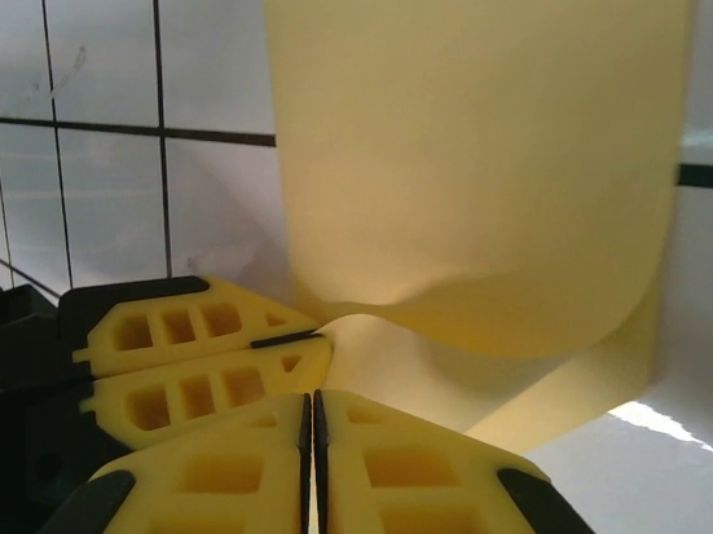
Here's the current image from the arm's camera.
Q1. Teleop check — nudging the hand 3.2 cm forward, would it still be short of the paper at pixel (471, 133)? Reply YES or NO.
A1. YES

Q2. Relative to the claw's center line in the wrist camera, how far up or down is the paper at pixel (471, 133)? Roughly is fine.
A2. Up 4 cm

Q3. Camera view: the paper at pixel (471, 133) left or right of the gripper?
A3. Right

